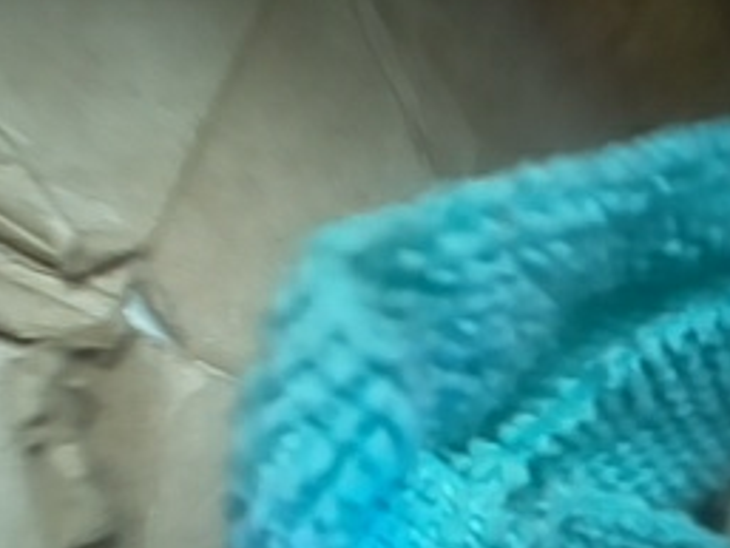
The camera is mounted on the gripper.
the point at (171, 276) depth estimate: 9.2 cm.
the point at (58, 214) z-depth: 8.7 cm.
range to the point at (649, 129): 10.1 cm.
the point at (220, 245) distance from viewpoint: 9.4 cm.
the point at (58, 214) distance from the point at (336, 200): 2.9 cm.
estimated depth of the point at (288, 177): 9.9 cm.
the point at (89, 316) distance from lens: 8.7 cm.
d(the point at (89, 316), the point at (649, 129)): 6.0 cm.
